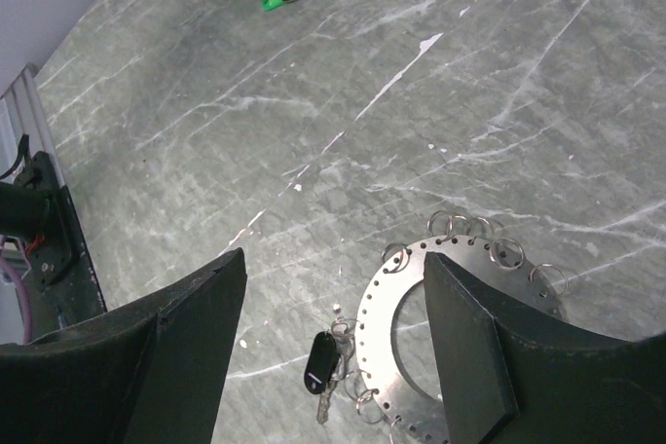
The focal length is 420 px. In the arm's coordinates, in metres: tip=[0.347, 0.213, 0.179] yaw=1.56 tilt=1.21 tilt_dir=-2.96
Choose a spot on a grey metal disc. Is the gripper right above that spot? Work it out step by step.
Grey metal disc: pixel (408, 405)
Spot straight below the gripper: (451, 300)
Offset right in the image: about -0.034 m
Offset up in the image: about -0.070 m
Image right, in the arm's axes = (cos(yaw), sin(yaw)) = (cos(1.56), sin(1.56)) = (0.011, 1.000)
Image up, in the arm's axes = (-sin(yaw), cos(yaw)) = (-1.000, 0.011)
Move = offset right * image right + offset up * image up = -0.034 * (0.011, 1.000) + (-0.070) * (-1.000, 0.011) = (0.070, -0.035) m
Goal = tip + move = (0.347, 0.213) + (0.070, -0.035) = (0.417, 0.178) m
Distance to move = sqrt(0.070^2 + (-0.035)^2) = 0.078 m
Lined up (within 0.02 m)? 0.078 >= 0.02, so no
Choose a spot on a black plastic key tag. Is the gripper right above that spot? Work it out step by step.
Black plastic key tag: pixel (324, 356)
Spot straight below the gripper: (451, 300)
Offset right in the image: about -0.098 m
Offset up in the image: about -0.039 m
Image right, in the arm's axes = (cos(yaw), sin(yaw)) = (cos(1.56), sin(1.56)) = (0.011, 1.000)
Image up, in the arm's axes = (-sin(yaw), cos(yaw)) = (-1.000, 0.011)
Move = offset right * image right + offset up * image up = -0.098 * (0.011, 1.000) + (-0.039) * (-1.000, 0.011) = (0.038, -0.098) m
Goal = tip + move = (0.347, 0.213) + (0.038, -0.098) = (0.385, 0.115) m
Distance to move = sqrt(0.038^2 + (-0.098)^2) = 0.105 m
Lined up (within 0.02 m)? 0.105 >= 0.02, so no
